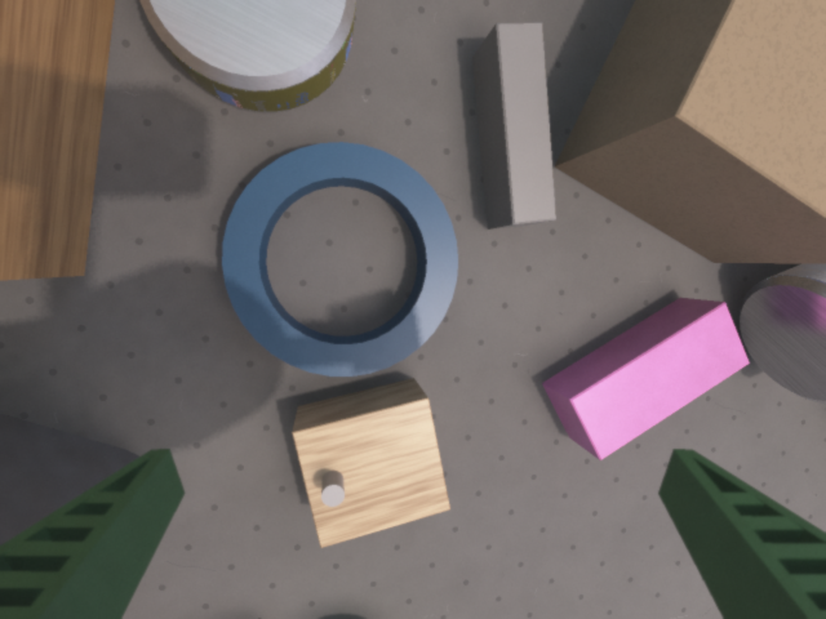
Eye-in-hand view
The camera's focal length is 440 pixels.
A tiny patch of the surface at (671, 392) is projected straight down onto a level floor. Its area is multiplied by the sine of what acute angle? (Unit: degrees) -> 90 deg
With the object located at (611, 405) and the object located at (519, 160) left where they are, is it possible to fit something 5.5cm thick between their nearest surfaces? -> yes
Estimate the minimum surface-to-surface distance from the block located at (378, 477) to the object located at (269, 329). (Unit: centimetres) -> 1.4cm
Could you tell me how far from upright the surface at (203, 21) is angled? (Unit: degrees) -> 90 deg
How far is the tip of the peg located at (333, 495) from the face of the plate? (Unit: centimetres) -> 1.3cm
